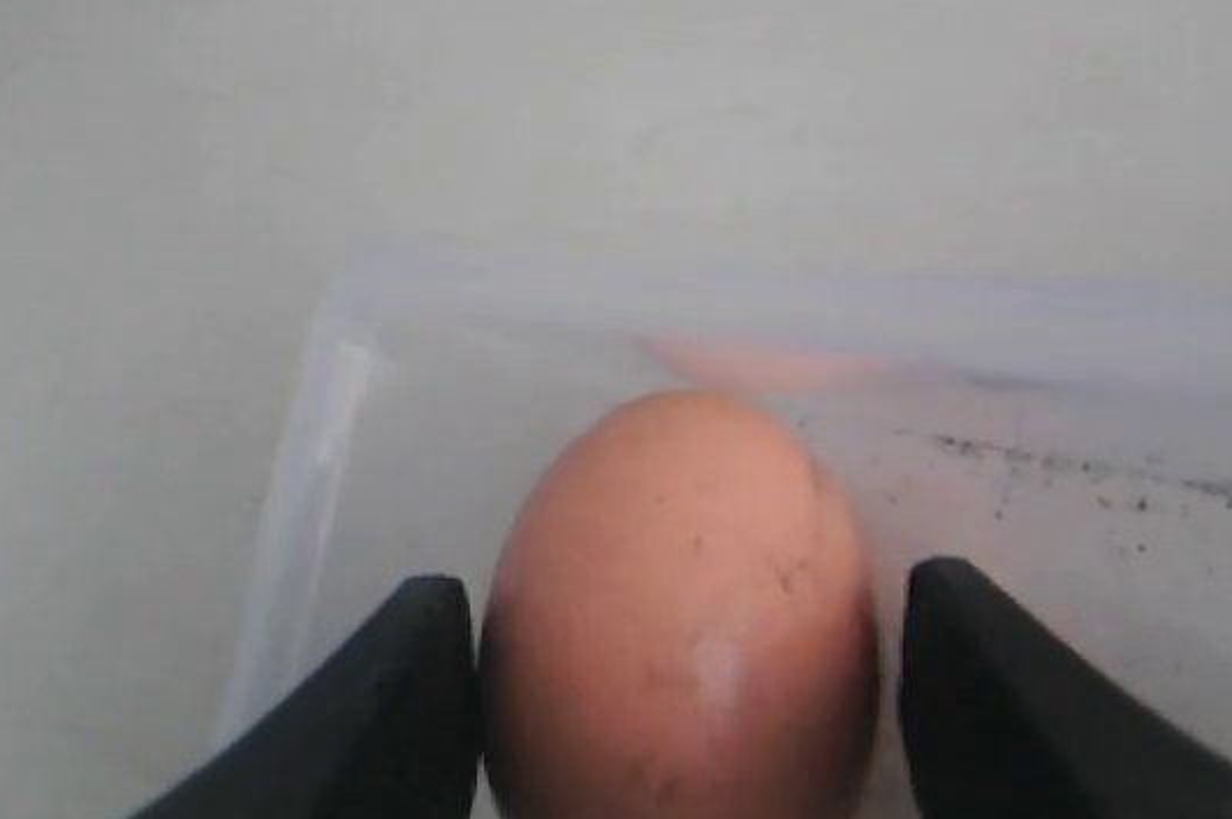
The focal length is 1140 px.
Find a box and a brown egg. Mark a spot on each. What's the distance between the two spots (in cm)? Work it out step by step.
Box: at (1179, 473), depth ≈ 12.2 cm
Brown egg: at (682, 653), depth ≈ 10.2 cm
Difference in the image plane ≈ 5.5 cm
Depth difference = 12.2 − 10.2 = 2.0 cm
Straight-line distance = √(difference in the image plane² + depth difference²) = √(5.5² + 2.0²) = 5.9 cm
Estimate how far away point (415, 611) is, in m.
0.105
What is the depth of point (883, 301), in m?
0.150
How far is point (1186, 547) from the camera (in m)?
0.120
